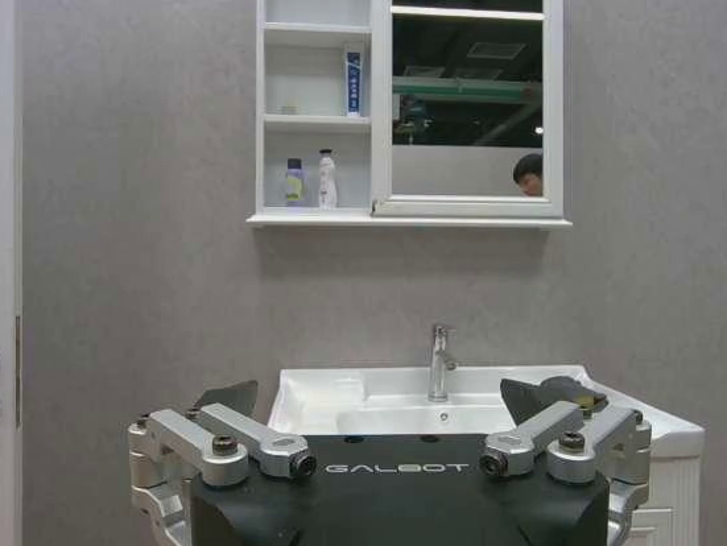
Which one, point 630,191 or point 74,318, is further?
point 630,191

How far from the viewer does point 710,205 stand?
1.44 meters

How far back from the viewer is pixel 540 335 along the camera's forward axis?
1.40m

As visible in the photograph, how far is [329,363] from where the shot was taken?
4.414ft

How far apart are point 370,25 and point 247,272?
2.243 feet

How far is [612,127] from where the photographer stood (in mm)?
1411

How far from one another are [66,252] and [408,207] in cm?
86.4

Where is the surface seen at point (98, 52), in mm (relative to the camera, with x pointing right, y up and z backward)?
(-674, 562, -1284)

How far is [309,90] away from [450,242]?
0.54m

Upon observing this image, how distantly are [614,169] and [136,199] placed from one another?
4.164 feet

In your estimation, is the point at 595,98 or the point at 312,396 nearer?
the point at 312,396

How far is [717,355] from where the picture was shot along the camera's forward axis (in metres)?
1.45

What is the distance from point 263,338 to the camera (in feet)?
4.36

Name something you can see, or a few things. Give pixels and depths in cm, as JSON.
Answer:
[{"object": "blue-and-white tube", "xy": [352, 83], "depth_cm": 130.1}, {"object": "white washbasin", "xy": [323, 401], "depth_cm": 126.2}, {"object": "cabinet", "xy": [316, 81], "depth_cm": 132.9}]

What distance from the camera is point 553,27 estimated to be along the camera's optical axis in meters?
1.28

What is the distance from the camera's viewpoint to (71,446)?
1.29 m

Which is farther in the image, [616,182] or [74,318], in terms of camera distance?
[616,182]

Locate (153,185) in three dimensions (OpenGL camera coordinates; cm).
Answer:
(-53.4, 22.3, -129.8)
